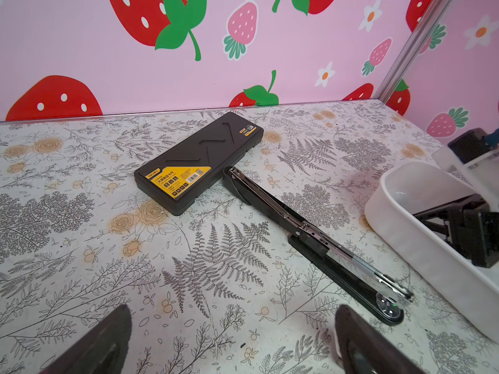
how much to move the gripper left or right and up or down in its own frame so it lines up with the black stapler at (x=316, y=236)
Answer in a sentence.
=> Move the gripper 0.111 metres to the right and 0.082 metres down.
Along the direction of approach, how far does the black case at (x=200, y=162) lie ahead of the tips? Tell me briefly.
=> Around 0.262 metres forward.
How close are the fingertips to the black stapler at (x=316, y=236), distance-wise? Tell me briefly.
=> About 0.213 metres.
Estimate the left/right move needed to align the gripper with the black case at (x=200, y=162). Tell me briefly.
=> Estimate: 0.052 metres to the left.
